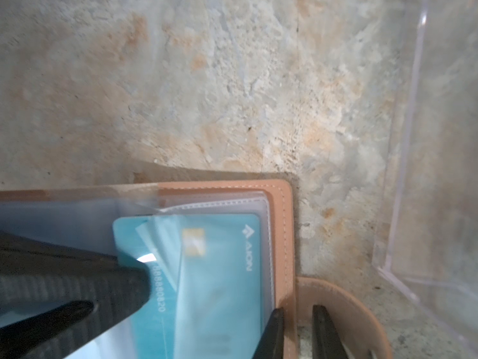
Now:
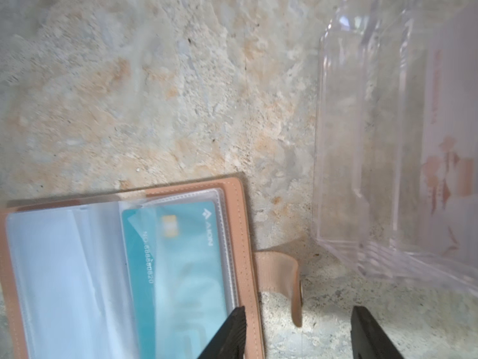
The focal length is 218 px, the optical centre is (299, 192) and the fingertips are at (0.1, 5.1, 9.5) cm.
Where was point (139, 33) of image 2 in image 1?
out of view
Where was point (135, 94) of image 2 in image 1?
[153, 64]
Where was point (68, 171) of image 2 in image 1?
[77, 157]
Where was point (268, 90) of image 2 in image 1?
[327, 61]
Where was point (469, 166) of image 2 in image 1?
out of view
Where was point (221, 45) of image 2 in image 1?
out of view
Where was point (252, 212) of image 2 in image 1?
[296, 226]
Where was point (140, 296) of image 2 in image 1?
[146, 324]
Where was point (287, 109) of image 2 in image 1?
[352, 89]
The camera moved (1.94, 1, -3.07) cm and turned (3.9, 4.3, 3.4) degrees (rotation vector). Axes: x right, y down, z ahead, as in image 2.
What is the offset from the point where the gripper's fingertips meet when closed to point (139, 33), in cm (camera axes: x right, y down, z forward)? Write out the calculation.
In image 1: out of view, so can't triangulate
Estimated depth ≈ 12.9 cm
Right of the camera ≈ -9.5 cm
Down from the camera ≈ -8.8 cm
From the fingertips = (right, down, depth) - fingertips = (-9.5, -8.8, 12.9) - (0.1, 5.1, 9.5) = (-9.6, -13.9, 3.4) cm
Would closing now pinch that exact spot? no
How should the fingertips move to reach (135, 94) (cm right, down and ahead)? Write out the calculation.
In image 1: (153, 64)
Lens distortion: small
Without the rotation = (153, 64) rotated by (-3.9, -4.3, -3.4) degrees = (127, 86)
Shift in x = 127 - 135 = -8 px, too small to triangulate
Estimated depth ≈ 13.1 cm
Right of the camera ≈ -9.9 cm
Down from the camera ≈ -5.5 cm
From the fingertips = (right, down, depth) - fingertips = (-9.9, -5.5, 13.1) - (0.1, 5.1, 9.5) = (-10.0, -10.6, 3.6) cm
Would closing now pinch that exact spot? no
